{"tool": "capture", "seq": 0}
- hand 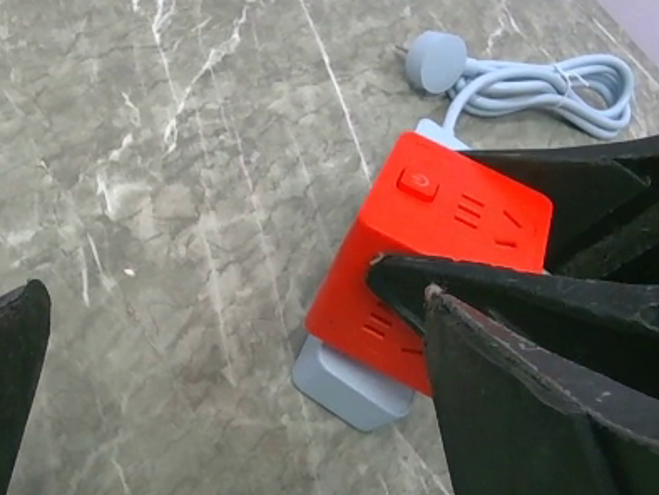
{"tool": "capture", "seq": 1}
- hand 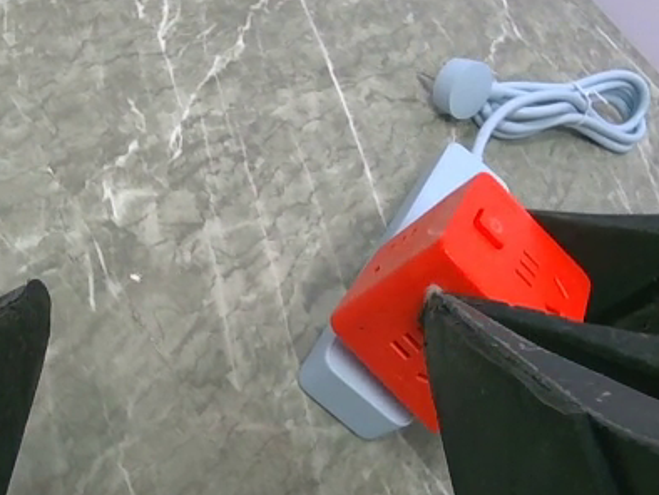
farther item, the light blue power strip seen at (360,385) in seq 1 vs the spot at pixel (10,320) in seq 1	the light blue power strip seen at (360,385) in seq 1
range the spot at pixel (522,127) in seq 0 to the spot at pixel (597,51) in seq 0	19.6 centimeters
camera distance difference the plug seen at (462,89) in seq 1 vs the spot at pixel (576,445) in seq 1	32.5 centimeters
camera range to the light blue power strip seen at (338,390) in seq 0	25.3 centimeters
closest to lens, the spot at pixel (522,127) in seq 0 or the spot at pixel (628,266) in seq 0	the spot at pixel (628,266) in seq 0
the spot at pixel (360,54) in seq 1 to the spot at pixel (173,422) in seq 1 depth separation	17.8 centimeters
